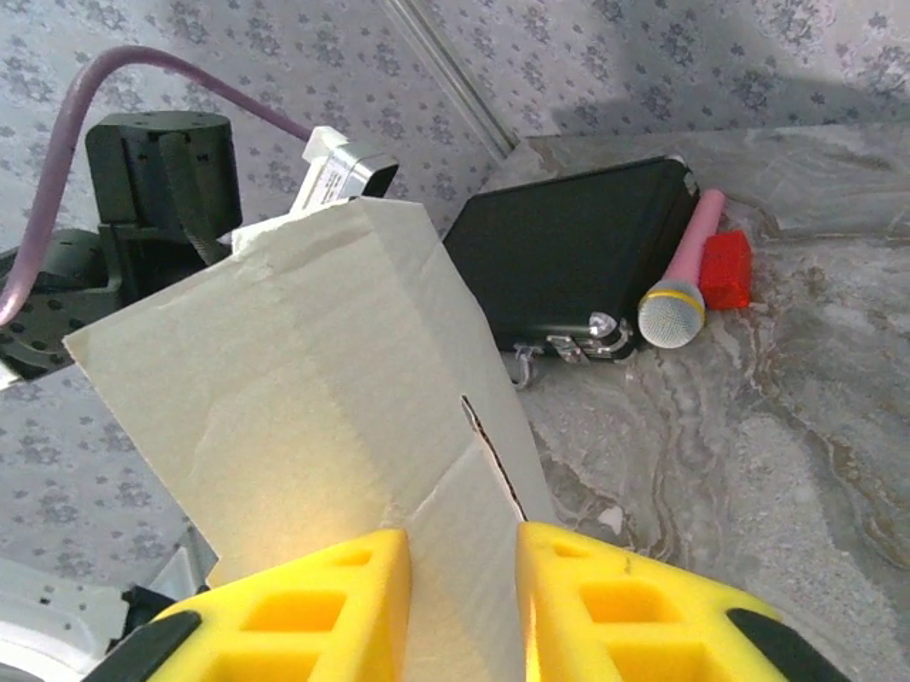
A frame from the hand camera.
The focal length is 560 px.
- If the gripper moved sideways into the pink microphone, which side of the gripper, left or right, would trail behind the contact, as the camera sees it?
= left
- Gripper's trailing side when heading for the red block at (725,280), camera view: right or left?
= left
- Would nudging the pink microphone a little to the left in the camera's view make the gap between the pink microphone and the gripper smaller or larger?
= smaller
- Suppose a camera move to centre the red block at (725,280) is too large. Which side of centre will the red block at (725,280) end up on, right or left?
= left
